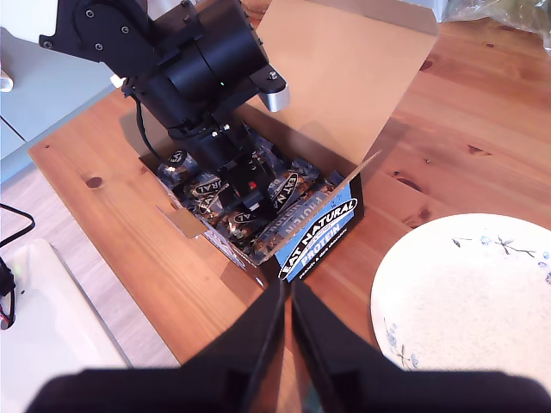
Operator: Need depth of the surface at (294, 100) from the camera. Answer in inches. Tell me briefly.
Robot: About 17.7 inches.
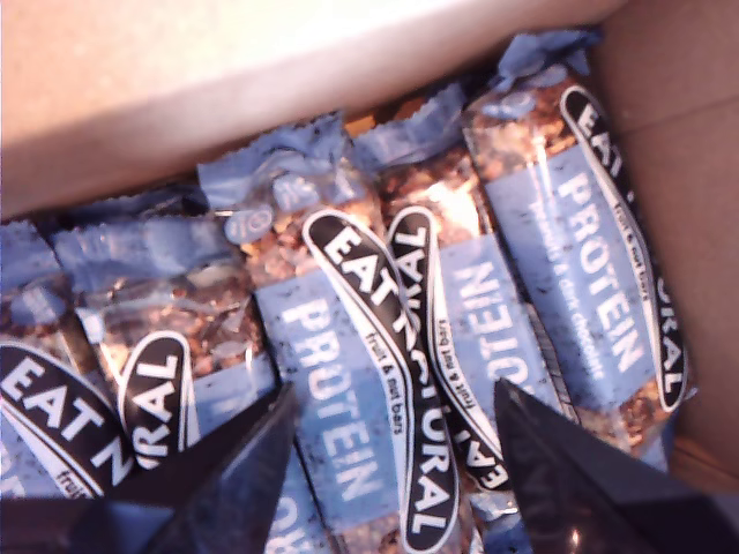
Operator: Need depth of the surface at (328, 135) from the camera. Answer in inches. Tell me briefly.
Robot: About 5.1 inches.
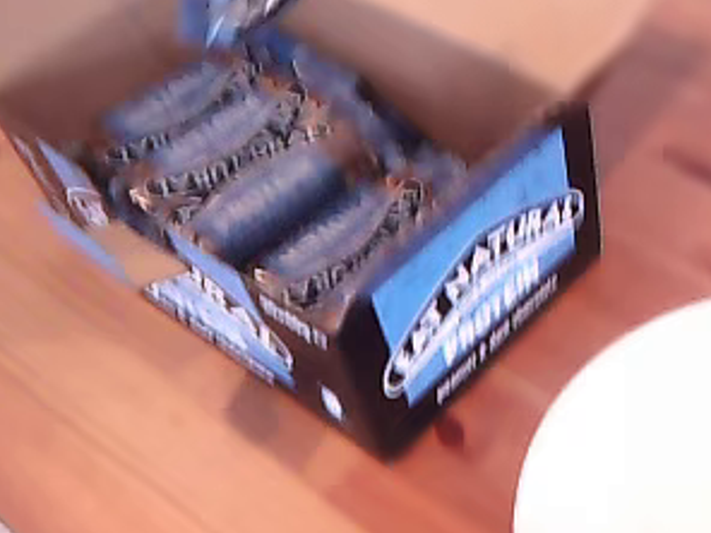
Operator: Need depth of the surface at (387, 87) from the camera. Answer in inches. Tell me briefly.
Robot: About 21.2 inches.
